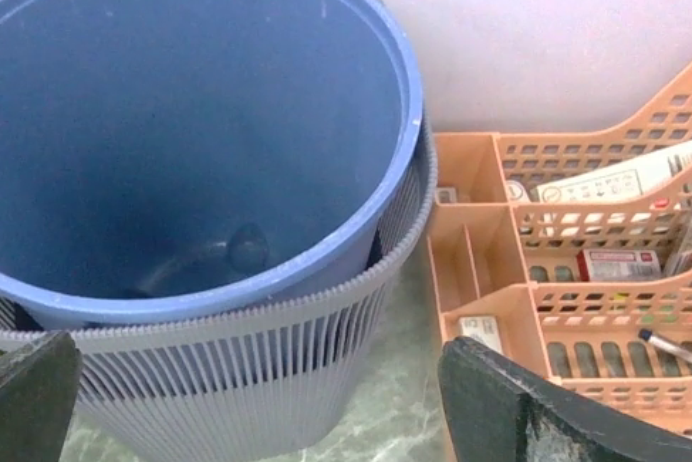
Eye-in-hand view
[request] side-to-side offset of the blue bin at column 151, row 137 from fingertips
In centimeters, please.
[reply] Around 9 cm to the left.
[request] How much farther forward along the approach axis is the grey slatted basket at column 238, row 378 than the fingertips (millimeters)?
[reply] 74 mm forward.
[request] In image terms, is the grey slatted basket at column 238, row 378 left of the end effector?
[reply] Yep
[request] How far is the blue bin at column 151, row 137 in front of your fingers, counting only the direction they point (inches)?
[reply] 11 in or so.
